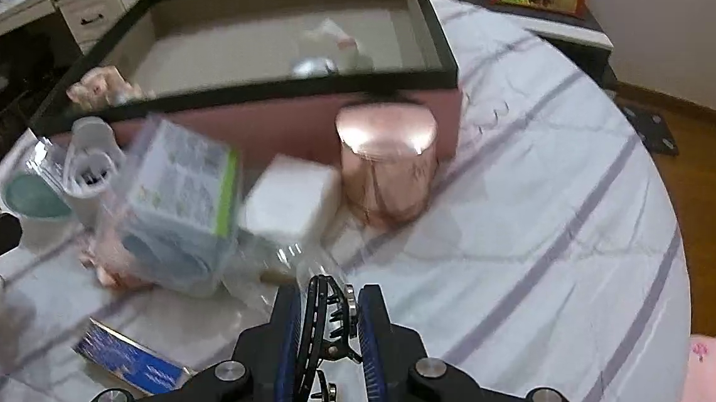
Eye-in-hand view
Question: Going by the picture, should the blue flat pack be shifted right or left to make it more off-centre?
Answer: left

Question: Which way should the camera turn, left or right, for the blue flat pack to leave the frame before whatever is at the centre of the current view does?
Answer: right

